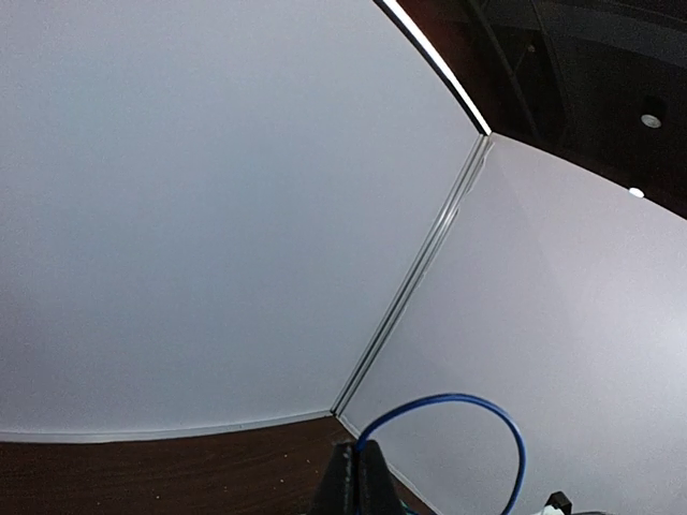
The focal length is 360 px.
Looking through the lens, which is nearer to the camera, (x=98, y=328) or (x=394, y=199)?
(x=98, y=328)

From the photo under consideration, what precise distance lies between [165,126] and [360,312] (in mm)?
662

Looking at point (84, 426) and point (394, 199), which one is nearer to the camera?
point (84, 426)

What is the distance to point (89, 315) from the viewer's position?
17.97 inches

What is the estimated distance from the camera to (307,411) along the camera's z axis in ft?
3.199

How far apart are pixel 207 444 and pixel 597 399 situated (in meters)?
0.881

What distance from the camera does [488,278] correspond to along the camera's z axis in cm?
89.6

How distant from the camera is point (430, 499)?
0.848 metres

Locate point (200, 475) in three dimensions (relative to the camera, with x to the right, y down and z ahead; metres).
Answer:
(-0.297, 0.405, 0.583)

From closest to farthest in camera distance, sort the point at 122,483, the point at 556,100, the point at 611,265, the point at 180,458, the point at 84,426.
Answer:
the point at 122,483
the point at 84,426
the point at 180,458
the point at 611,265
the point at 556,100

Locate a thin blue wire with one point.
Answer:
(462, 398)

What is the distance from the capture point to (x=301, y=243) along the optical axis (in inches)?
27.53

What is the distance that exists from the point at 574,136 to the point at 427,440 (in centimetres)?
293.6

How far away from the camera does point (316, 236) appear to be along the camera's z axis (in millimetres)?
719

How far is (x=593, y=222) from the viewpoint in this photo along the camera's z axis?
0.746m

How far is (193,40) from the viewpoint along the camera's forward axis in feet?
1.276

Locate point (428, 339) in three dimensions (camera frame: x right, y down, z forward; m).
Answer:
(0.210, 0.197, 0.970)

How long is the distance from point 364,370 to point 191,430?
54.0cm
